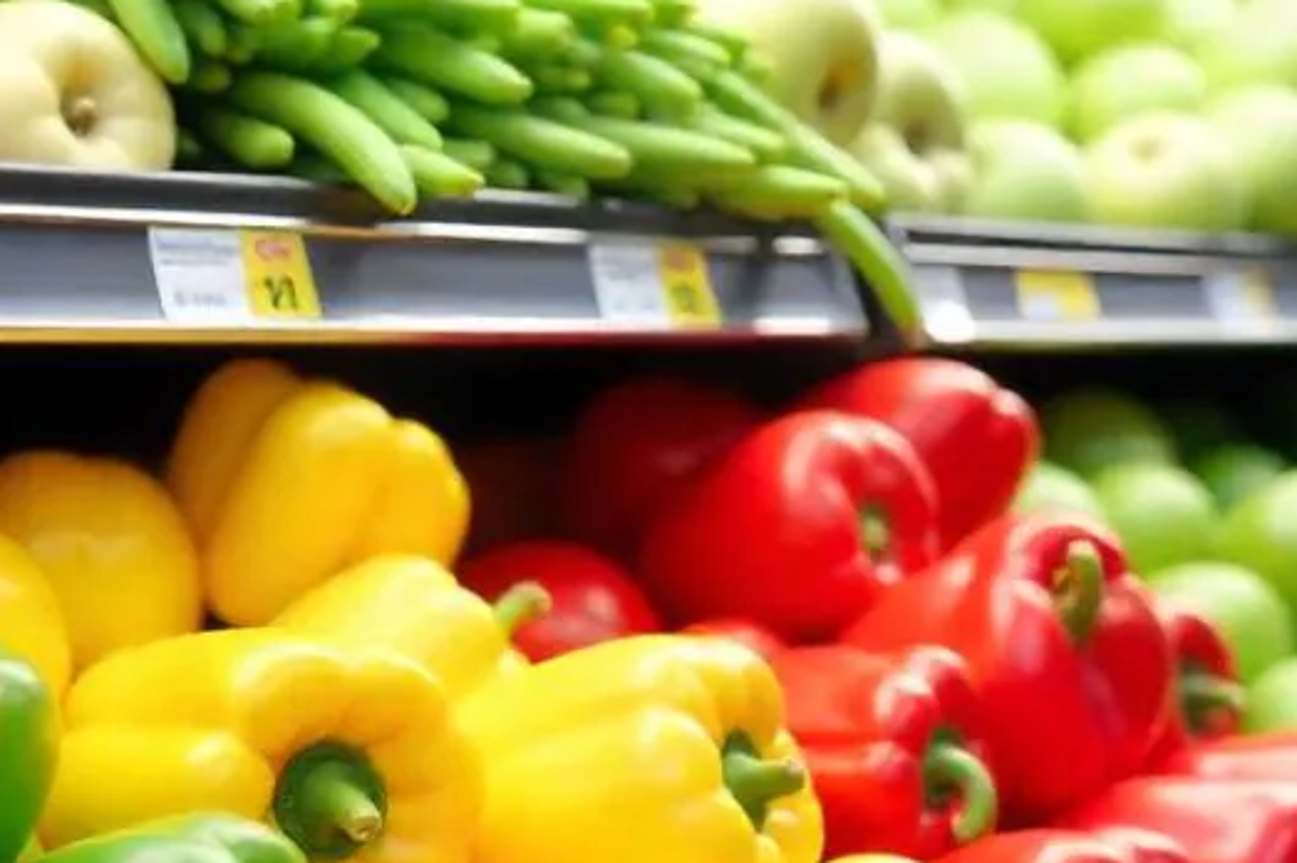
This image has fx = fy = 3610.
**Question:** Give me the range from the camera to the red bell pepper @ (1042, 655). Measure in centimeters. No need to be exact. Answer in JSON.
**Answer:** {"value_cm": 95}

